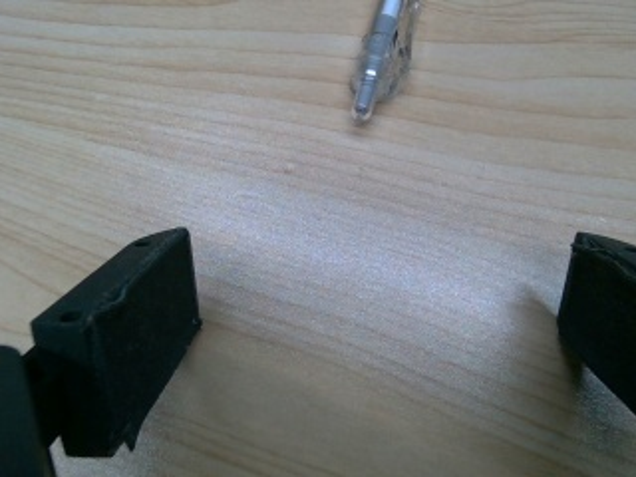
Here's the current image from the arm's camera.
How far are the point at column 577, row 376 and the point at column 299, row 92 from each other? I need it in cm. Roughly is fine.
Estimated: 11 centimetres.
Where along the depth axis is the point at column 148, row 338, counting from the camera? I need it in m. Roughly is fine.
Maybe 0.07 metres.
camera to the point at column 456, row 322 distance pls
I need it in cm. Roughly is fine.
Approximately 10 centimetres.
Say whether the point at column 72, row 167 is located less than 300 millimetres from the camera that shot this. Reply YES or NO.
YES
